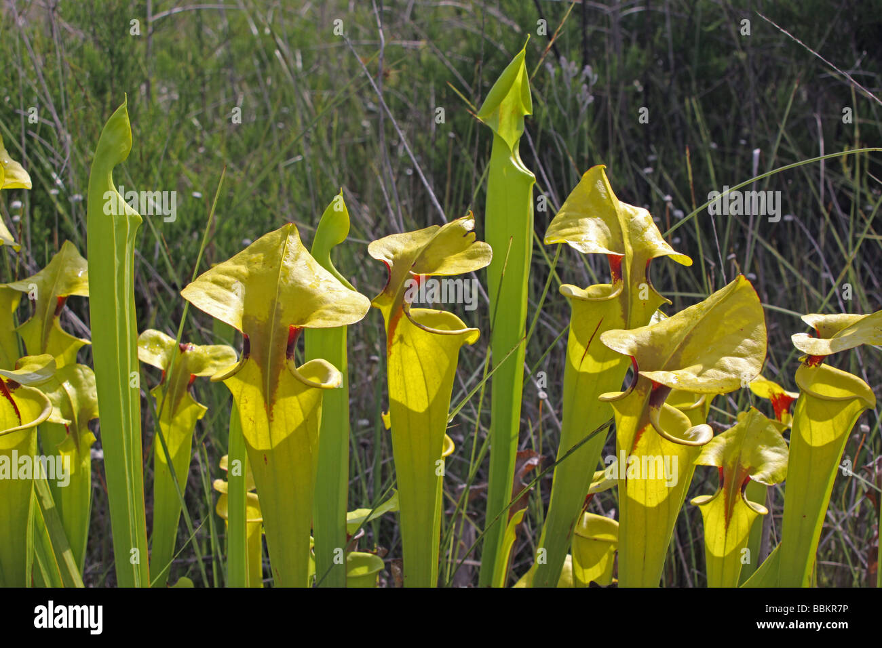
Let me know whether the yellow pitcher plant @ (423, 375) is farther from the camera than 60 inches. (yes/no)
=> no
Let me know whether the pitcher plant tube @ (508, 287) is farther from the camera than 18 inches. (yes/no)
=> yes
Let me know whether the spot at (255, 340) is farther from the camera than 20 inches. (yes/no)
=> yes
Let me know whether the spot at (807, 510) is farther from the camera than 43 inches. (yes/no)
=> no
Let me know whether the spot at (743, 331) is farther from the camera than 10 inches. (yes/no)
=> yes
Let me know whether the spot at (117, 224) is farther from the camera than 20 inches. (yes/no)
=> yes
